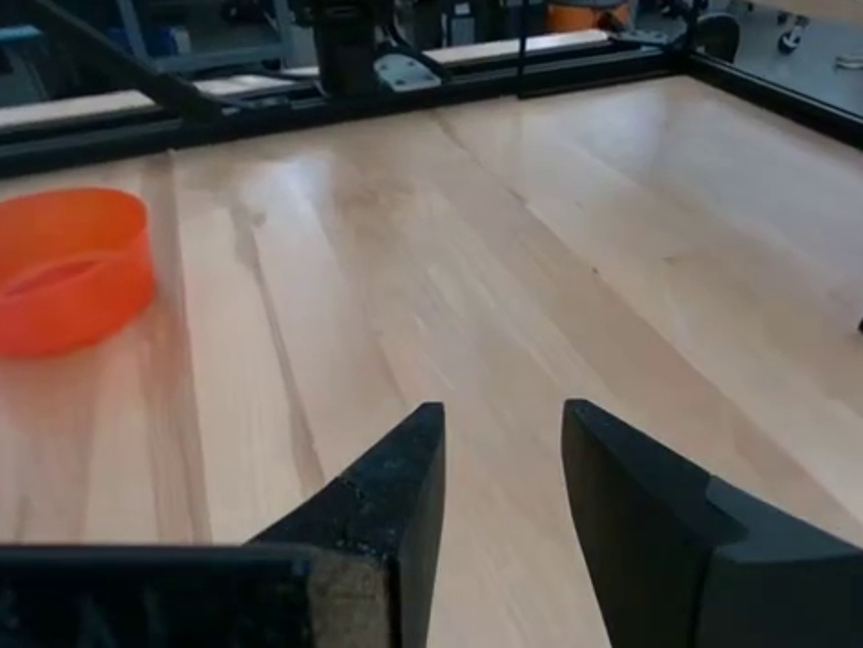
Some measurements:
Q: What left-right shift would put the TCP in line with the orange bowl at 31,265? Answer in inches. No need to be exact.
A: 10 inches left to line up with the orange bowl at 31,265.
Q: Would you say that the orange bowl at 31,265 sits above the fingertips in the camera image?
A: Yes.
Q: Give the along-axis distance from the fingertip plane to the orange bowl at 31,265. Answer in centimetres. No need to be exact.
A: 25 centimetres from the fingertips.
